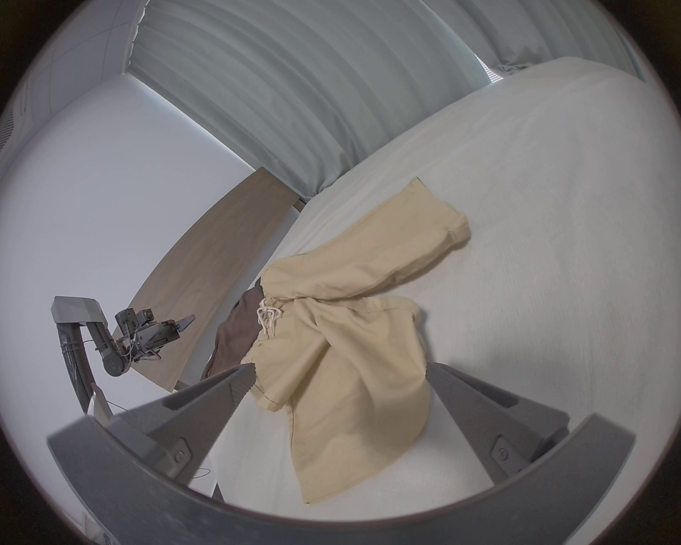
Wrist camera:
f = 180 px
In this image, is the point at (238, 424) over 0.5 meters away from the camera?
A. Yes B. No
B

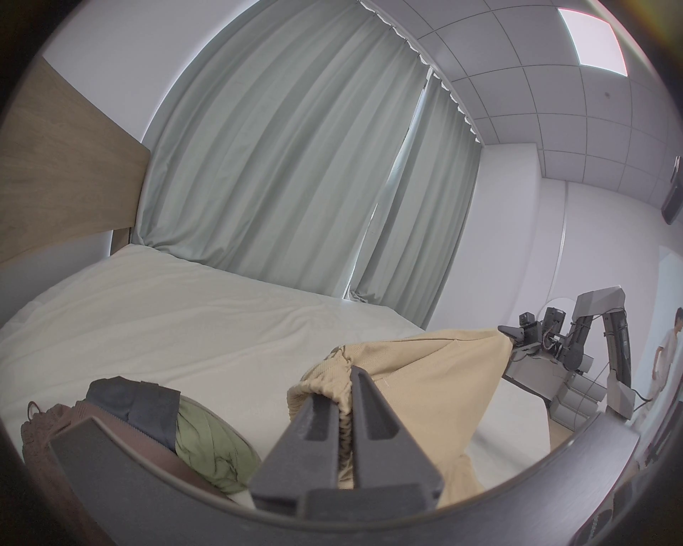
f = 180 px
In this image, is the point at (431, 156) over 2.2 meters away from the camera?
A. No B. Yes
A

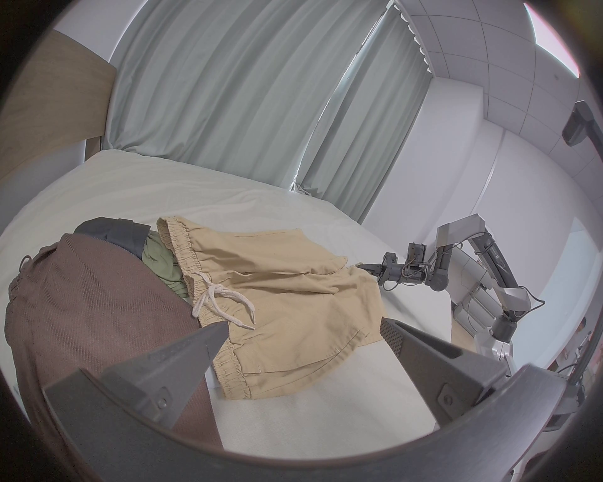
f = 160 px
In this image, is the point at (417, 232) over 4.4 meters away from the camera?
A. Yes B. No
B

